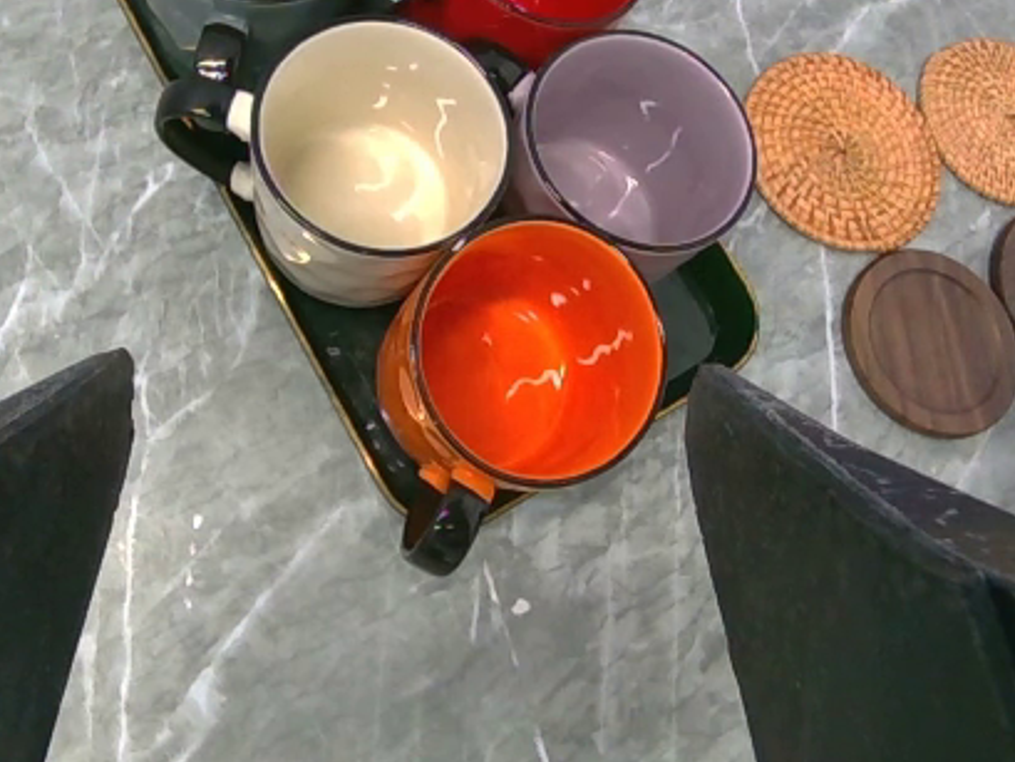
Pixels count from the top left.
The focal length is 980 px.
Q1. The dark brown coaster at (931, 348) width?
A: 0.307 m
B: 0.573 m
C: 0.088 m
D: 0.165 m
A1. C

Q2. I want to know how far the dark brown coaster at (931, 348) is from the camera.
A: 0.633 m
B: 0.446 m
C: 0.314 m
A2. B

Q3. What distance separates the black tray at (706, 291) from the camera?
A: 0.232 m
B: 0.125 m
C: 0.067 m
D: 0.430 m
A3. D

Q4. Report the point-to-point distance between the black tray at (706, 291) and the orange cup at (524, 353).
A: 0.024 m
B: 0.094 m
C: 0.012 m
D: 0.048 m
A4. B

